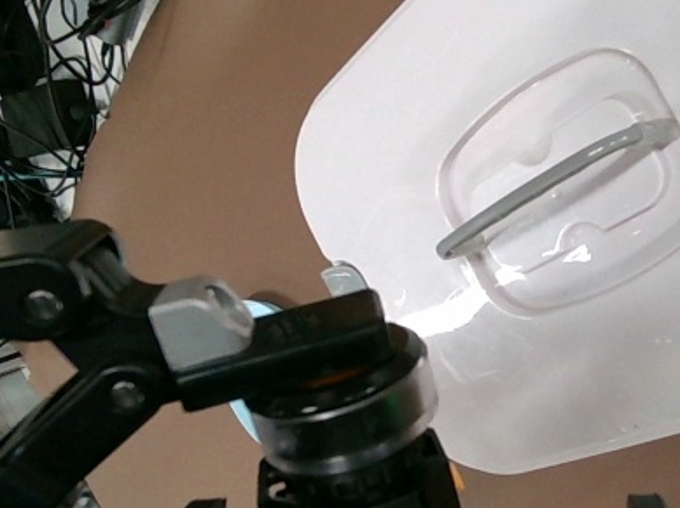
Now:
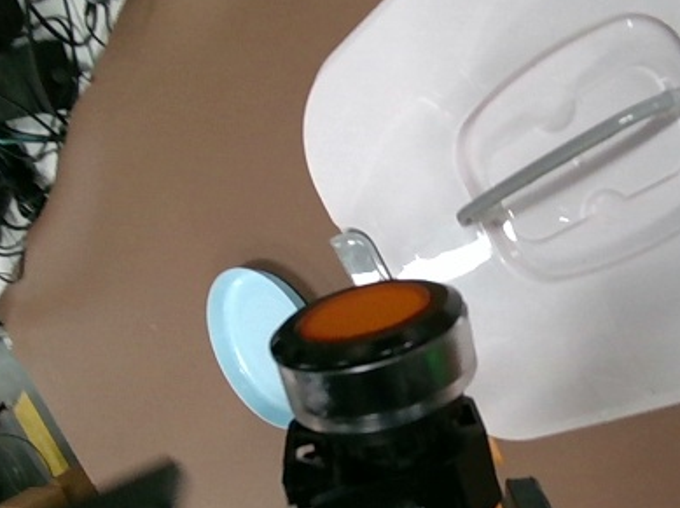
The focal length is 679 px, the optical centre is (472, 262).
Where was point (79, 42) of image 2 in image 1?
[97, 81]
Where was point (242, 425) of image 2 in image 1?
[248, 456]
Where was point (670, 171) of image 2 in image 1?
[645, 204]
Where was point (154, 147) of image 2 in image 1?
[165, 181]
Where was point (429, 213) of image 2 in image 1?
[414, 246]
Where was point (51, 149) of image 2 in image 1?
[69, 184]
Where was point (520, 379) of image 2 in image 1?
[505, 412]
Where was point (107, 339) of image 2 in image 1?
hidden
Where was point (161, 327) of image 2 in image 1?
hidden
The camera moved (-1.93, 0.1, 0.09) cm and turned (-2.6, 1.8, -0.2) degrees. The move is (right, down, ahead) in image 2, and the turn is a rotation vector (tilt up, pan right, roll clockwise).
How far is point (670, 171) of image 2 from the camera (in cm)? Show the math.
Same point in image 1: (645, 204)
Lens distortion: small
Without the rotation = (645, 204) rotated by (2.6, -1.8, 0.2) degrees = (623, 174)
Parallax in x = 623 - 670 = -47 px
Pixels from centre = 623 - 472 = 151 px
Depth = (focal length * move right - pixels from centre * move ahead) / parallax = (679 * (-1.93) - 151 * 0.09) / (-47) = (-1310.47 - 13.59) / (-47) = -1324.06 / (-47) = 28.2 cm
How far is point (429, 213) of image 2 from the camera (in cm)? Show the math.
Same point in image 1: (414, 246)
Lens distortion: small
Without the rotation = (414, 246) rotated by (2.6, -1.8, 0.2) degrees = (392, 215)
Parallax in x = 392 - 429 = -37 px
Pixels from centre = 392 - 472 = -80 px
Depth = (focal length * move right - pixels from centre * move ahead) / parallax = (679 * (-1.93) - (-80) * 0.09) / (-37) = (-1310.47 - (-7.2)) / (-37) = -1303.27 / (-37) = 35.2 cm
